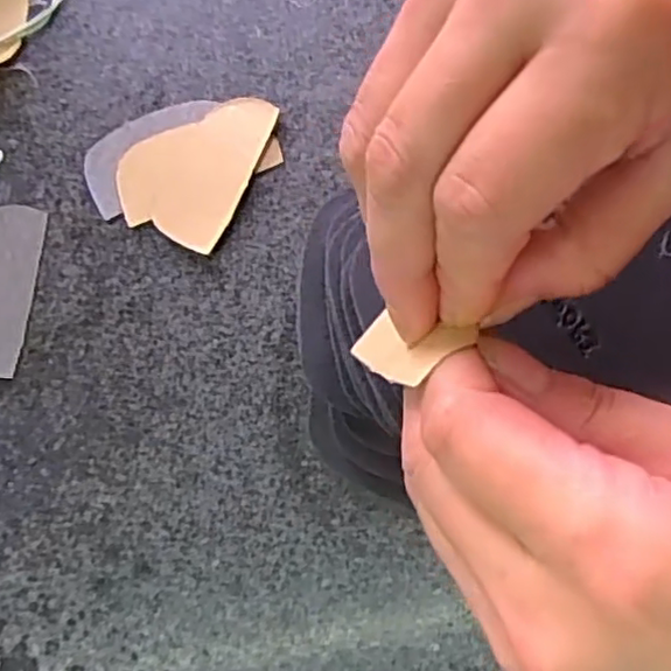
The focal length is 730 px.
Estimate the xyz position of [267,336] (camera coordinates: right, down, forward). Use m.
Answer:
(-0.027, 0.000, 0.306)

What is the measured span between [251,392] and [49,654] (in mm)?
120

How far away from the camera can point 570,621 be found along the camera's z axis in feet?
0.457

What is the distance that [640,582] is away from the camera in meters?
0.130

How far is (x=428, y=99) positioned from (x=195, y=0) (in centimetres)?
23.9

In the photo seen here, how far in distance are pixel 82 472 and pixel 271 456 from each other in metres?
0.075

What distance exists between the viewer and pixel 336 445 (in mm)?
286

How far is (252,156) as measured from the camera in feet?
1.018

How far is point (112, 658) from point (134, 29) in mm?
261

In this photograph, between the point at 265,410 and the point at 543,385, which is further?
the point at 265,410

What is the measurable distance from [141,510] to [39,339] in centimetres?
8.3

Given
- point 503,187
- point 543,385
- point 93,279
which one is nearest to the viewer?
point 503,187

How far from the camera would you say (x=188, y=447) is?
303 millimetres

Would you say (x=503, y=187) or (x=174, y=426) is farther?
(x=174, y=426)

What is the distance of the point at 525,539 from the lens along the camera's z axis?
0.145 metres

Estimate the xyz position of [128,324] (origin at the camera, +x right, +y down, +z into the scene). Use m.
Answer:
(-0.084, -0.005, 0.315)

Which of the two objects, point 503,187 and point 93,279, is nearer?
point 503,187

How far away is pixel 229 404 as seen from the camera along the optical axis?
304 mm

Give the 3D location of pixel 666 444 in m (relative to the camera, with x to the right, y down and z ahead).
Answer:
(0.074, 0.024, 0.159)

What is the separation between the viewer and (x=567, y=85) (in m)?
0.122

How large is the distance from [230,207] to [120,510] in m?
0.127

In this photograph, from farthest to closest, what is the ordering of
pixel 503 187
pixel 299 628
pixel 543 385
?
pixel 299 628 → pixel 543 385 → pixel 503 187

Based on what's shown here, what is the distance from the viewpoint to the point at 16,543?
12.12 inches
